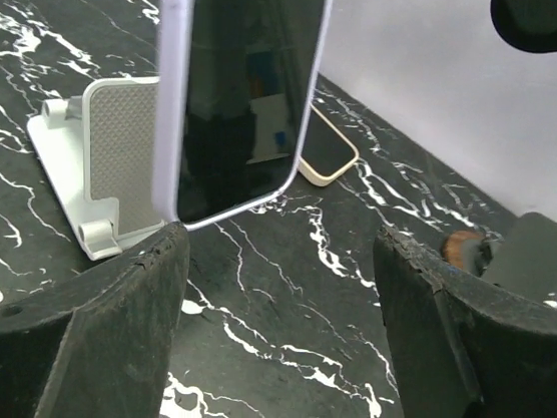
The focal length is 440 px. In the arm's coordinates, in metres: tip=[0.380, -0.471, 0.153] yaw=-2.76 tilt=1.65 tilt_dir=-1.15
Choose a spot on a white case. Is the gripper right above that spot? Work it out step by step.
White case: pixel (168, 156)
Going straight down, the gripper lands at: (169, 369)
Offset right in the picture ≈ -0.043 m
Offset up in the picture ≈ 0.013 m
Picture right, in the arm's axes = (cos(yaw), sin(yaw)) = (cos(-2.76), sin(-2.76)) = (-0.928, -0.372)
Picture up, in the arm's axes = (-sin(yaw), cos(yaw)) = (0.372, -0.928)
Move = offset right * picture right + offset up * picture up = -0.043 * (-0.928, -0.372) + 0.013 * (0.372, -0.928) = (0.045, 0.004) m
New position = tip + move = (0.380, -0.471) + (0.045, 0.004) = (0.425, -0.467) m
Distance to move = sqrt(0.045^2 + 0.004^2) = 0.045 m
Lined up (within 0.02 m)? 0.045 >= 0.02, so no
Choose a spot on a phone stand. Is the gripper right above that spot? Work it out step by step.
Phone stand: pixel (89, 129)
Going straight down, the gripper lands at: (169, 369)
Offset right in the picture ≈ -0.078 m
Offset up in the picture ≈ 0.072 m
Picture right, in the arm's axes = (cos(yaw), sin(yaw)) = (cos(-2.76), sin(-2.76)) = (-0.928, -0.372)
Picture up, in the arm's axes = (-sin(yaw), cos(yaw)) = (0.372, -0.928)
Move = offset right * picture right + offset up * picture up = -0.078 * (-0.928, -0.372) + 0.072 * (0.372, -0.928) = (0.099, -0.038) m
New position = tip + move = (0.380, -0.471) + (0.099, -0.038) = (0.479, -0.509) m
Distance to move = sqrt(0.099^2 + (-0.038)^2) = 0.106 m
Lined up (within 0.02 m)? 0.106 >= 0.02, so no
